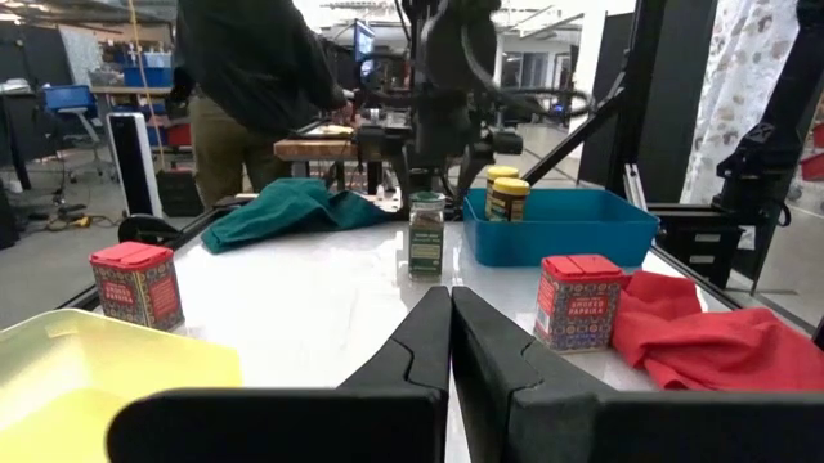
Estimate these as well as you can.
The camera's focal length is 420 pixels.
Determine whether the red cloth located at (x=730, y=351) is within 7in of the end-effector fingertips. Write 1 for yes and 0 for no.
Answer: 0
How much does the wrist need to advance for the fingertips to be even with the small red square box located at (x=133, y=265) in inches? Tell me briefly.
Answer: Close to 9.9in.
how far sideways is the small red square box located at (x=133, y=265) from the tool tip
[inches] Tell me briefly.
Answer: About 10.7in left, I think.
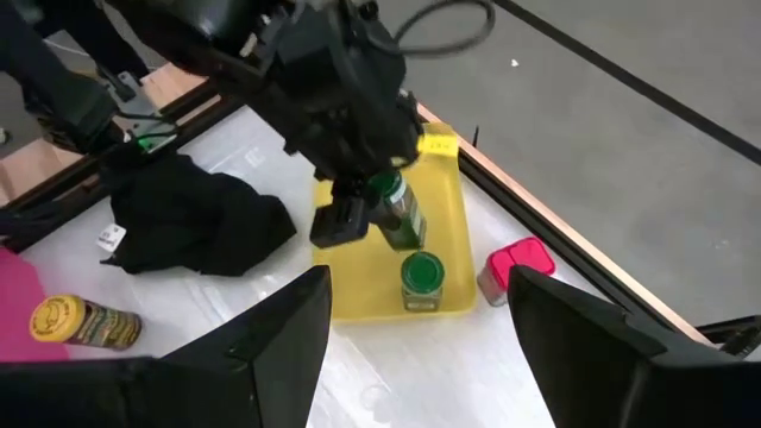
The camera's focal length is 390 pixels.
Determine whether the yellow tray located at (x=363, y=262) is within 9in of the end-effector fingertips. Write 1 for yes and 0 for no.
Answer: 0
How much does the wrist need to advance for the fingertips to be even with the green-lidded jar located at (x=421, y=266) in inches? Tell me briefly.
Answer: Close to 9.8in.
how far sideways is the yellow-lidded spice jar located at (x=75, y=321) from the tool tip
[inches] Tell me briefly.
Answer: About 13.0in left, I think.
